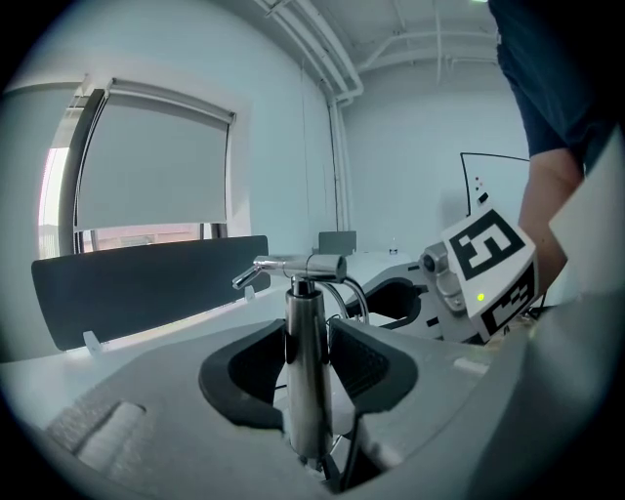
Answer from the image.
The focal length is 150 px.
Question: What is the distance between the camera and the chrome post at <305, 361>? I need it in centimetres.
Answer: About 9.0 cm.

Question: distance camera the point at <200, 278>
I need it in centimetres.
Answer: About 40.7 cm.

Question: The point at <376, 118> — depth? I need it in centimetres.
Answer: About 139.6 cm.

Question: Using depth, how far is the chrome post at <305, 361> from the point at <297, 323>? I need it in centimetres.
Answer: About 3.1 cm.

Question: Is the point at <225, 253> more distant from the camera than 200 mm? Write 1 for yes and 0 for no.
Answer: 1

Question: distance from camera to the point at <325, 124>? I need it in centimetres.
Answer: About 135.7 cm.

